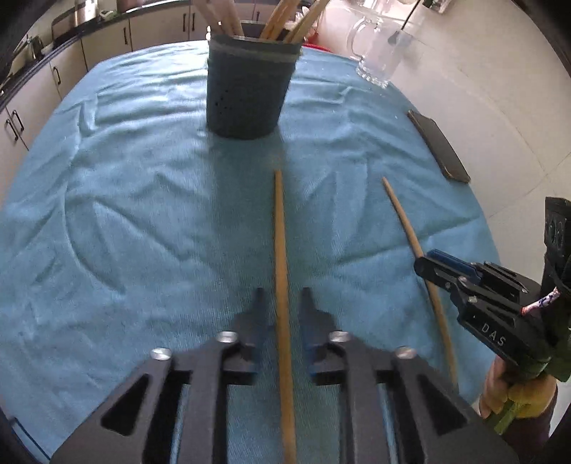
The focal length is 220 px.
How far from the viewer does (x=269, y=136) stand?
0.653 ft

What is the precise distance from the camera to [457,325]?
157 mm

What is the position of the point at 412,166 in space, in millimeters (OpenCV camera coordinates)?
(167, -92, 239)

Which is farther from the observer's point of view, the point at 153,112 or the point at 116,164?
the point at 153,112

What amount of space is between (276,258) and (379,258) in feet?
0.280

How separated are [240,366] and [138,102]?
0.293 m

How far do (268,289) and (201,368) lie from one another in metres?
0.081

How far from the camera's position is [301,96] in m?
0.246

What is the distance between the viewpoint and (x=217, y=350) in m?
0.071

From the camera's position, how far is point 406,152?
0.250m

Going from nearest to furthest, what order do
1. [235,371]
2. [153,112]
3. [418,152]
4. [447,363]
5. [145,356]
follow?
[235,371]
[145,356]
[447,363]
[153,112]
[418,152]

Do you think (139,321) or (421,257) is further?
(421,257)

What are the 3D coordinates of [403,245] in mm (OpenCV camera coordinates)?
(109, 7, 180)

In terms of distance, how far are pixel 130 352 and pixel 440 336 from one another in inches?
9.73

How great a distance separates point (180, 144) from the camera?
0.564 ft

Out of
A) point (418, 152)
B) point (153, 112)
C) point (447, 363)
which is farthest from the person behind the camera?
point (418, 152)

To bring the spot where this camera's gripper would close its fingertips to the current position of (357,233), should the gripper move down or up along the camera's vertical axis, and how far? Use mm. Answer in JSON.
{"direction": "up", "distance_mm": 38}

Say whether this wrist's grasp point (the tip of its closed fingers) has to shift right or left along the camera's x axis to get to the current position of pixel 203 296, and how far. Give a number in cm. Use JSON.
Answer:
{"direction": "left", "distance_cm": 5.0}

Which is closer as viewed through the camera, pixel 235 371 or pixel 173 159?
pixel 235 371

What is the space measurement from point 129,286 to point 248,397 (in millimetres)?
104

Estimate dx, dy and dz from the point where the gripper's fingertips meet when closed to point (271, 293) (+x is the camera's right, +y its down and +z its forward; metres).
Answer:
(-0.008, 0.001, 0.008)

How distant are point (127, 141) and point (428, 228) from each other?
0.323 meters

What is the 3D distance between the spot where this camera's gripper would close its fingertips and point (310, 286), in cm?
2.4

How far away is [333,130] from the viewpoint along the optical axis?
22.7cm

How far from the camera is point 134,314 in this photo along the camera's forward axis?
0.110 meters

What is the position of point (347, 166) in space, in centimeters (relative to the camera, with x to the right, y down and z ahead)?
(6.3, -7.1, 20.5)

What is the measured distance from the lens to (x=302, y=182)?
7.18 inches
